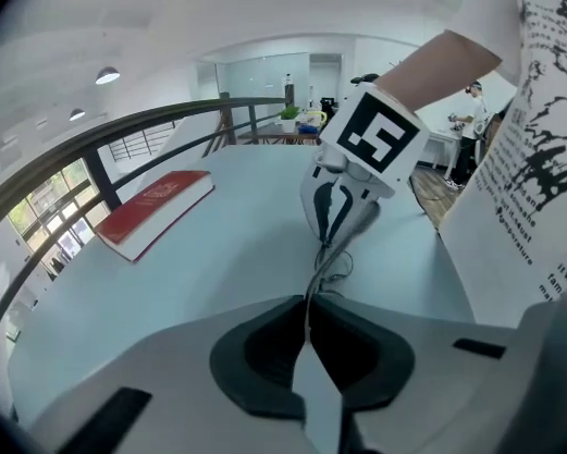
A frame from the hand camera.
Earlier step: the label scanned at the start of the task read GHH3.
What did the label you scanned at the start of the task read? It read GHH3.
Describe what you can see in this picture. A pale table with a thick book lying on it stands beside a dark railing, with another gripper carrying a square black-and-white marker ahead, printed fabric or paper on the right, and a bright indoor space with a person in the background.
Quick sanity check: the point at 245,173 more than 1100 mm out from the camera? No.
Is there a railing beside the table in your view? Yes, a dark railing runs along the side of the table.
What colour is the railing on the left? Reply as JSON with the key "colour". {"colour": "black"}
